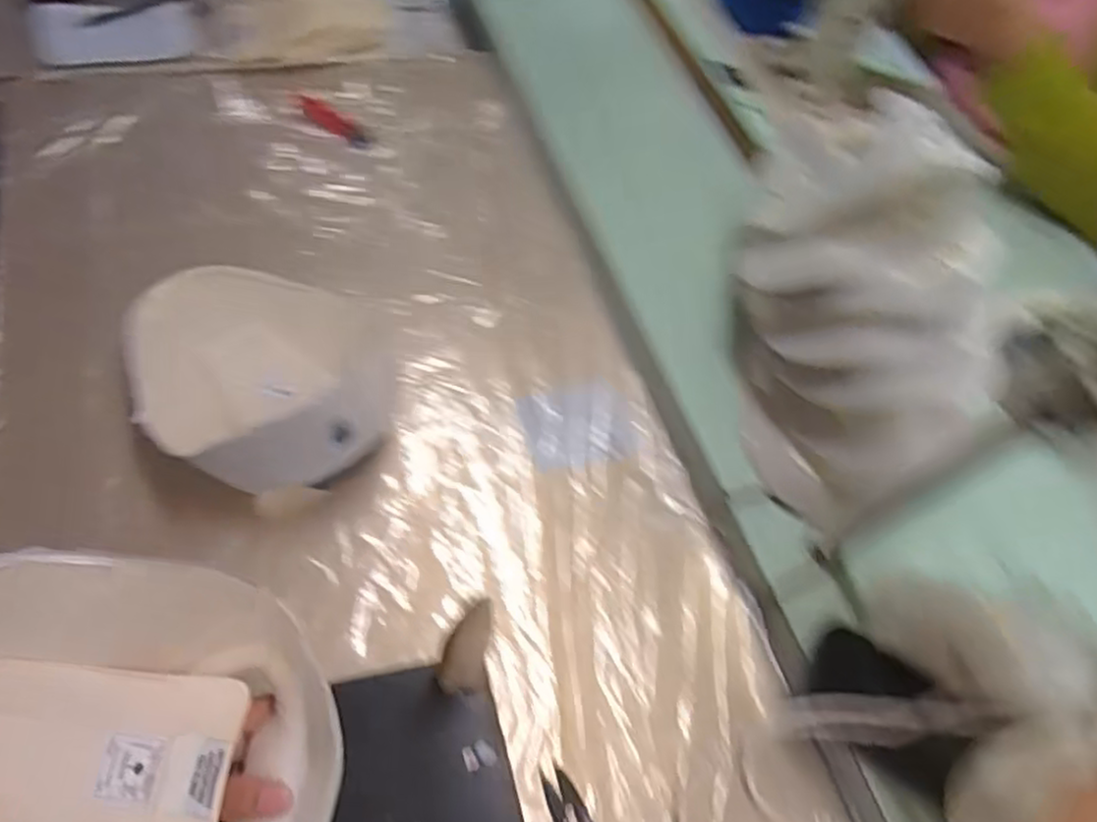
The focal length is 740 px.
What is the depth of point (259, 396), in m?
0.527
